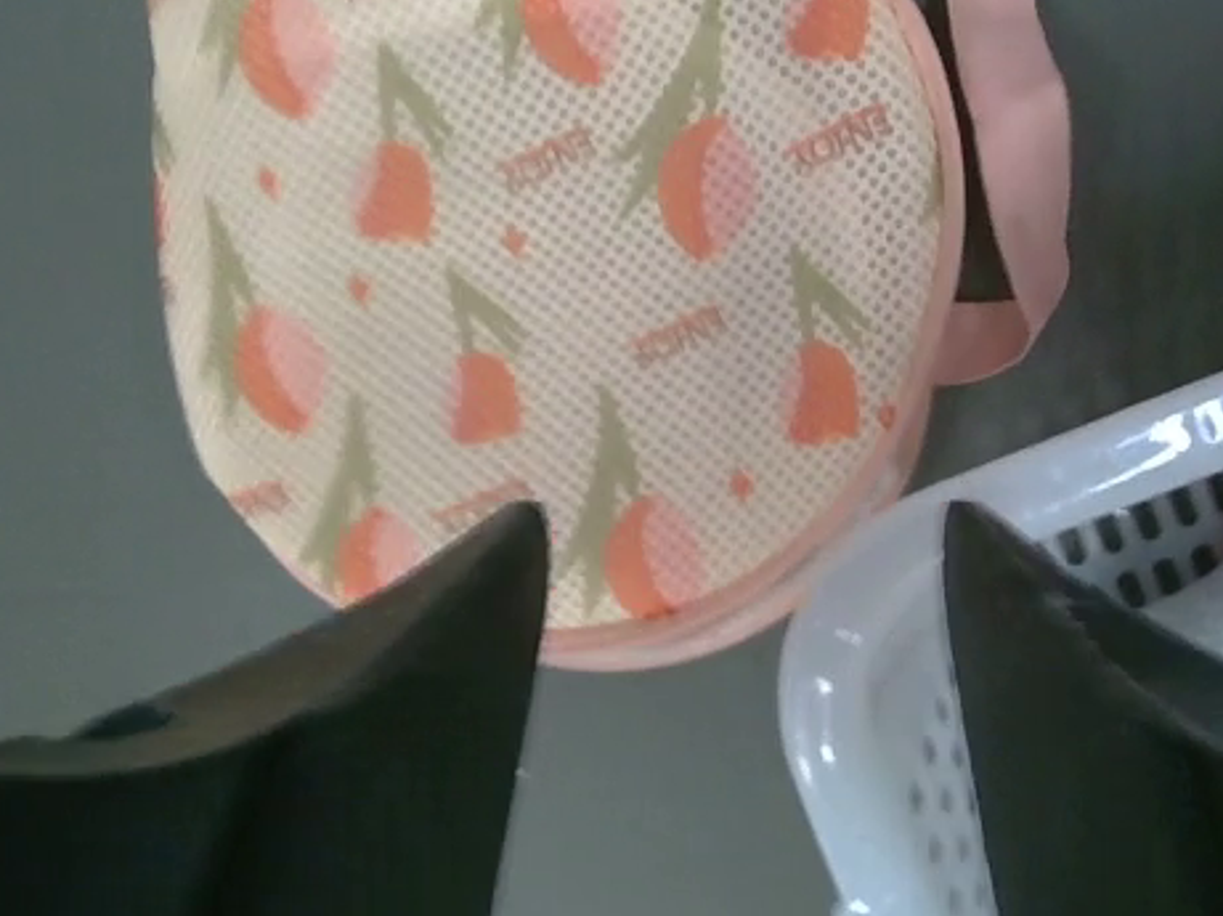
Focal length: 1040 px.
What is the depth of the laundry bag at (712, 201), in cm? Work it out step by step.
Real size ≈ 21.0 cm
Opposite edges: (157, 201), (1065, 201)
Apparent size = 1065 - 157 = 908 px
Distance = focal length · real size / apparent size = 1040 · 21.0 / 908 = 24.1 cm
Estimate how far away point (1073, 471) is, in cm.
15.5
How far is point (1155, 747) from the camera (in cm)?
7.0
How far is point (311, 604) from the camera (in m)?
0.288
